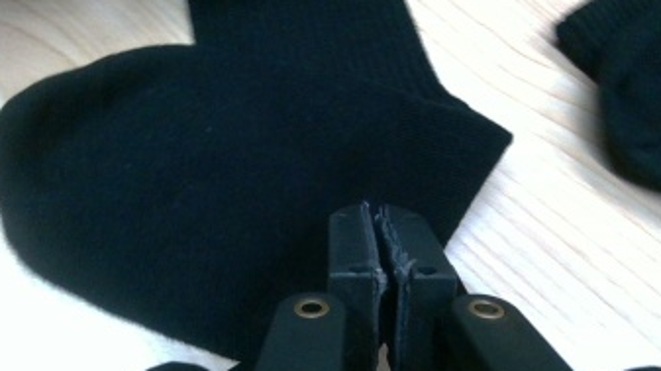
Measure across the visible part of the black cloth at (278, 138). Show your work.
Actual size ≈ 12.5 cm
Endpoints: (47, 278), (422, 52)
Size in the image = √((422 − 47)² + (278 − 52)²) = 438 px
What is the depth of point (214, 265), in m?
0.09
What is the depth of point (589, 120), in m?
0.14
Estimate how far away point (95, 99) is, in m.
0.11
